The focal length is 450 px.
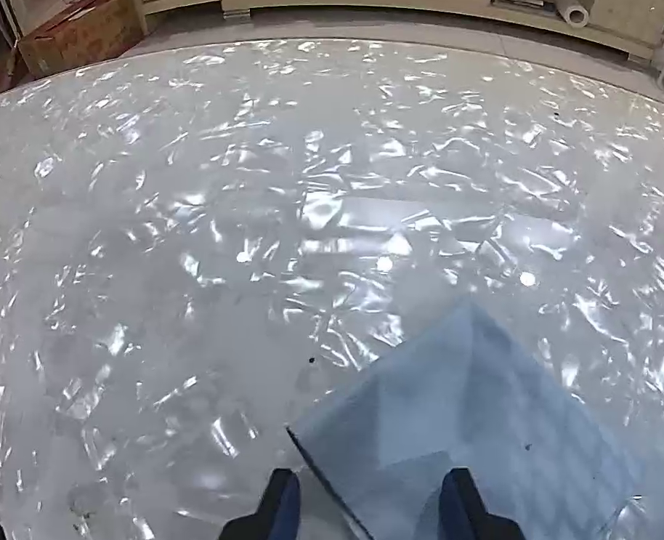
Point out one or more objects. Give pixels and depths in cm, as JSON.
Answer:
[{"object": "folded pale-blue cloth", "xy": [463, 411], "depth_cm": 12.0}, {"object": "cardboard box", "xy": [82, 37], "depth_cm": 111.6}]

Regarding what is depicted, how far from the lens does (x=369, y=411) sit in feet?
0.388

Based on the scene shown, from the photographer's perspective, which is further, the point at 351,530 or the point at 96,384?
the point at 96,384

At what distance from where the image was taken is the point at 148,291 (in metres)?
0.164

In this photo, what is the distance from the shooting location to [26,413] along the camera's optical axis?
0.453 feet

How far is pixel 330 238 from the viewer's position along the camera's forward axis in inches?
6.78

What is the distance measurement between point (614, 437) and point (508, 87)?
0.205 metres

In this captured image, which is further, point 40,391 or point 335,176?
point 335,176

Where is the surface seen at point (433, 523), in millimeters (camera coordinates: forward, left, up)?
(105, -27, -69)

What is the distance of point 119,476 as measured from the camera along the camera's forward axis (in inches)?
4.87

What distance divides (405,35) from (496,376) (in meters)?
1.269

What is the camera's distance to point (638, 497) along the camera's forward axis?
0.106 m

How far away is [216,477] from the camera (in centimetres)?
12.3

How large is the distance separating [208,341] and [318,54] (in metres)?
0.201

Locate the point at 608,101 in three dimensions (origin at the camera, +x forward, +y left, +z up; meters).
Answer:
(0.238, -0.173, 0.122)

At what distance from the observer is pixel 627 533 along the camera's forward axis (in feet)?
0.328

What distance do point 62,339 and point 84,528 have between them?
7.5 cm

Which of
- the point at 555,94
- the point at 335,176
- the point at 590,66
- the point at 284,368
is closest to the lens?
the point at 284,368
